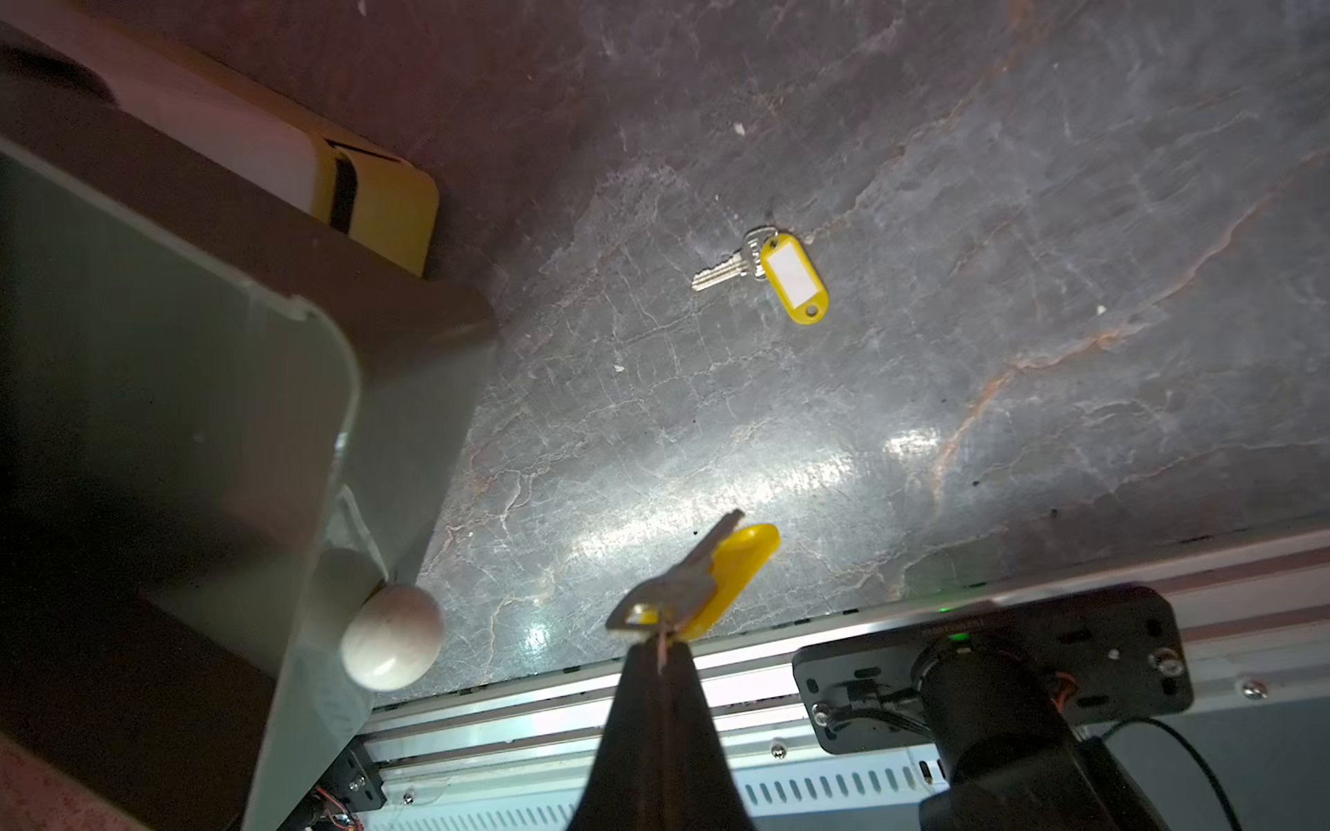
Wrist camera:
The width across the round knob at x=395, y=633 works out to 1.0 inches.
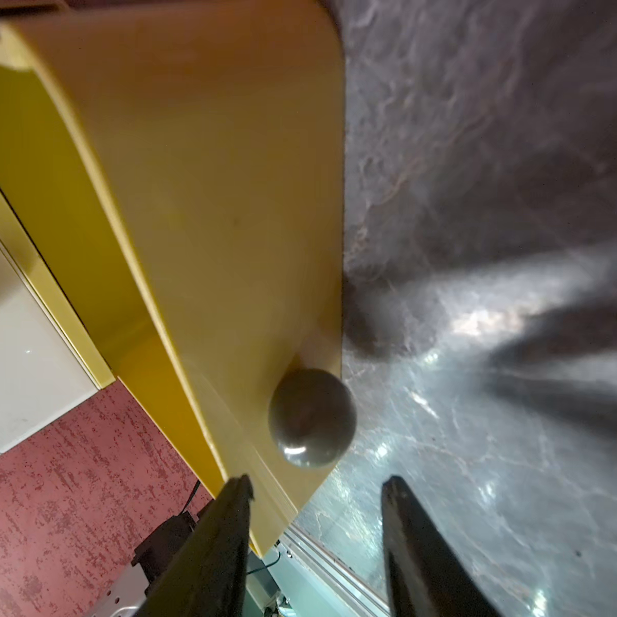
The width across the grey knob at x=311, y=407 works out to 1.1 inches.
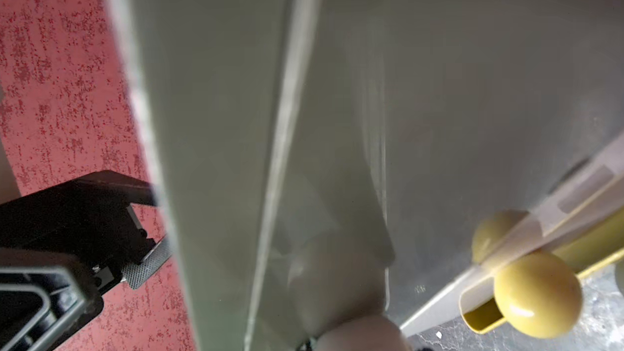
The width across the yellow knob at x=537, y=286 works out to 1.1 inches.
